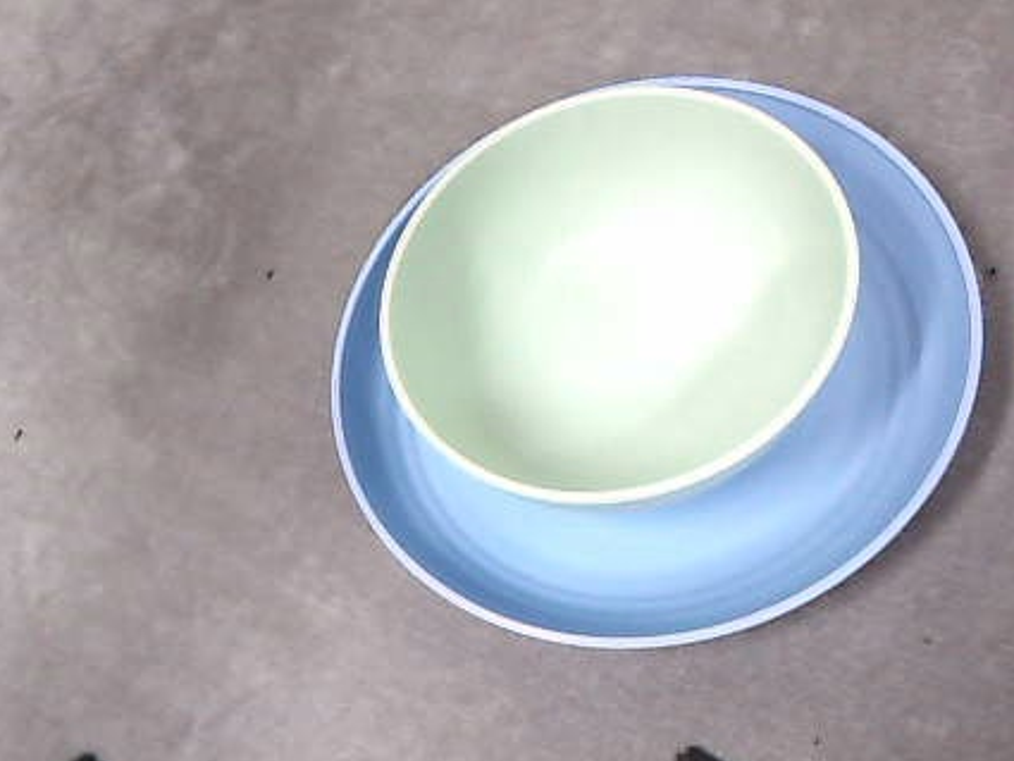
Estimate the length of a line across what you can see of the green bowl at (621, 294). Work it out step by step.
Physical size ≈ 13.8 cm
Edge pixels: (395, 386), (847, 205)
Apparent size = √((847 − 395)² + (386 − 205)²) = 487 px
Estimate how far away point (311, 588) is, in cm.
37.6
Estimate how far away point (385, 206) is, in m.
0.42
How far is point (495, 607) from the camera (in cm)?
33.4
